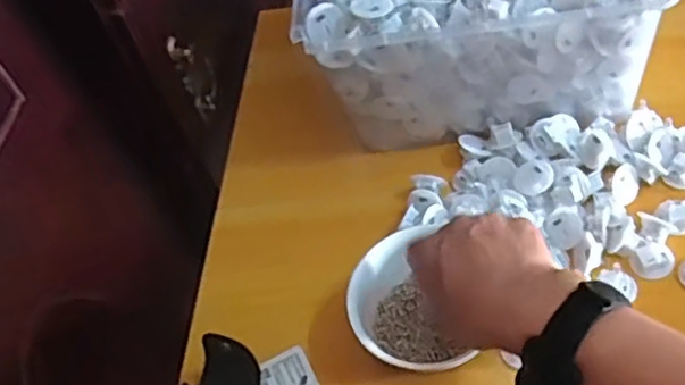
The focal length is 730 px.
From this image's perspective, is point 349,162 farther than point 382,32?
Yes

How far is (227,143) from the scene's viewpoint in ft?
2.410

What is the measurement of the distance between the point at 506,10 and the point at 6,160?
358 millimetres

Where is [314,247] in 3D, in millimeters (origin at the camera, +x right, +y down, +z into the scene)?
(-20, 46, 635)

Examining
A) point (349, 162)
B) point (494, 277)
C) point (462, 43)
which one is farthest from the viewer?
point (349, 162)

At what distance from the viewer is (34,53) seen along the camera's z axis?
21.38 inches

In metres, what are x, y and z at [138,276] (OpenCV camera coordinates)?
(-0.160, 0.069, 0.639)

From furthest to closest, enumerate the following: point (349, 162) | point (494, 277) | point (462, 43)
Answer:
point (349, 162) > point (462, 43) > point (494, 277)

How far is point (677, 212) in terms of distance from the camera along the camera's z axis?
538mm

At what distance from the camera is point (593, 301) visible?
36.1cm

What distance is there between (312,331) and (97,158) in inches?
8.30

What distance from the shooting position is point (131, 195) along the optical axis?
2.081 ft

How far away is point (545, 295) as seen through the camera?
380 millimetres

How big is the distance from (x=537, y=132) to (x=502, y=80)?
0.058 meters

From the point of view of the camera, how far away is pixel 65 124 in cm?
57.4

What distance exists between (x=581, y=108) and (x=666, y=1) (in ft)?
0.448

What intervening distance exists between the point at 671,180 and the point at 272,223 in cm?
34.4

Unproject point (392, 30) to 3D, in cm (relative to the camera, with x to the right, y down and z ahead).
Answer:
(4.2, -12.7, 57.4)

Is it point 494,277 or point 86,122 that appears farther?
point 86,122

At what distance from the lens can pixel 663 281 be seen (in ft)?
1.706

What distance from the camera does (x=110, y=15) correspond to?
22.96 inches

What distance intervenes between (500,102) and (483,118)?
1.08 inches

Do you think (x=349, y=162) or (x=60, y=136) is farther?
(x=349, y=162)
